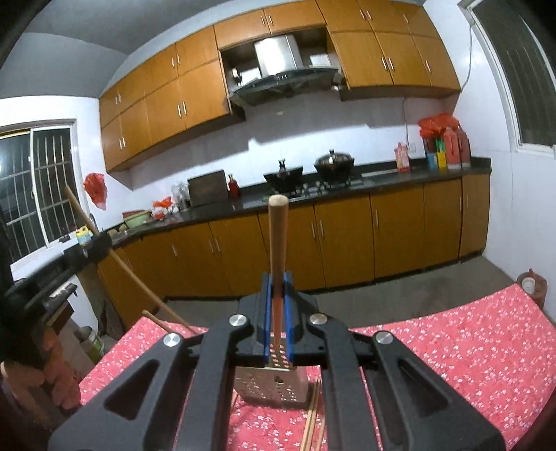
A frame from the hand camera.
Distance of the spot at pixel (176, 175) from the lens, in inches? 80.5 in.
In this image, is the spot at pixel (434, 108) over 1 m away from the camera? Yes.
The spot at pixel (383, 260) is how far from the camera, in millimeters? 1401 mm.
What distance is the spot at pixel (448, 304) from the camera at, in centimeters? 99.1 cm.
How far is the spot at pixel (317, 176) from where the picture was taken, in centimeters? 180.2 cm.
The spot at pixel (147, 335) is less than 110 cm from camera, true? Yes.
